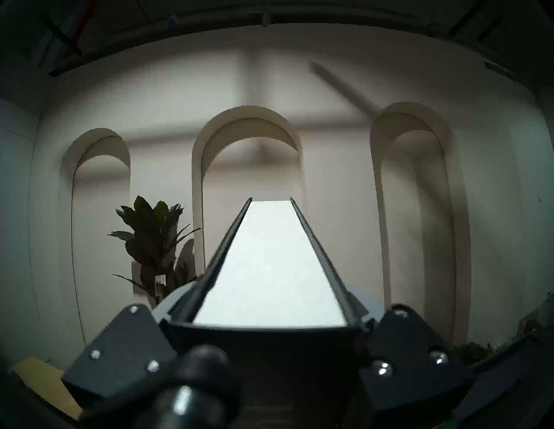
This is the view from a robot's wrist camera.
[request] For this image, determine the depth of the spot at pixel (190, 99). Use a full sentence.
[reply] The spot at pixel (190, 99) sits 151 centimetres from the camera.
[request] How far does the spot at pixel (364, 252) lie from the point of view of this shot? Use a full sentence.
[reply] The camera's distance to the spot at pixel (364, 252) comes out to 141 centimetres.
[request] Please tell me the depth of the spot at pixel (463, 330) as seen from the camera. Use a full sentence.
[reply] The z-distance from the camera to the spot at pixel (463, 330) is 138 centimetres.
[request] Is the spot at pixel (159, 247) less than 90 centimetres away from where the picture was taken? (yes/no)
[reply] no
